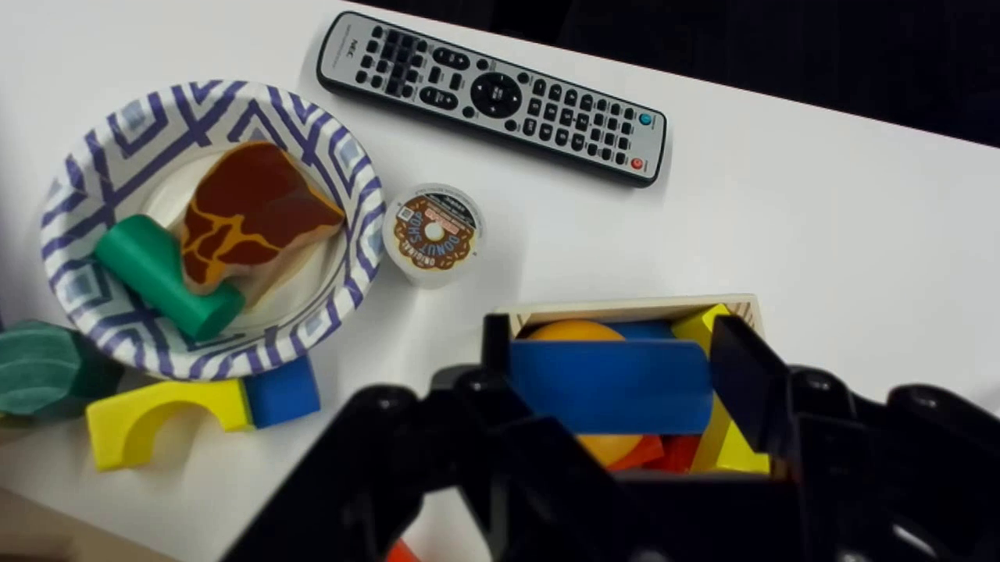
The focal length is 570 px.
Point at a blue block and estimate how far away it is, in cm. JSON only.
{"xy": [616, 387], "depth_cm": 16.6}
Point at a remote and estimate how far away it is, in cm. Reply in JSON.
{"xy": [387, 61], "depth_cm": 33.1}
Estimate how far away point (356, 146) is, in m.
0.298
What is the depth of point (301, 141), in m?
0.310
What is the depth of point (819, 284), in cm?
37.0
